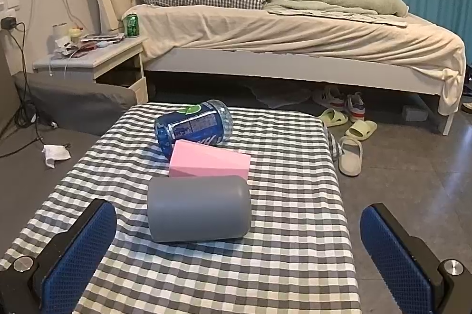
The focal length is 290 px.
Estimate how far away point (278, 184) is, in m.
0.389
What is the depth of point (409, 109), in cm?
159.4
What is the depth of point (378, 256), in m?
0.089
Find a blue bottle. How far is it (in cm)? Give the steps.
Position in the image: (192, 127)
Opposite edges: (156, 137), (231, 117)
Size in the image = √((231 - 156)² + (137 - 117)²) = 78 px
Physical size ≈ 12.0 cm
Distance from the camera = focal length × physical size / size in the image = 290 × 12.0 / 78 = 44.6 cm
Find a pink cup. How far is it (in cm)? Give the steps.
Position in the image: (209, 165)
Opposite edges: (170, 157), (250, 160)
Size in the image = √((250 - 170)² + (160 - 157)²) = 80 px
Physical size ≈ 9.7 cm
Distance from the camera = focal length × physical size / size in the image = 290 × 9.7 / 80 = 35.2 cm
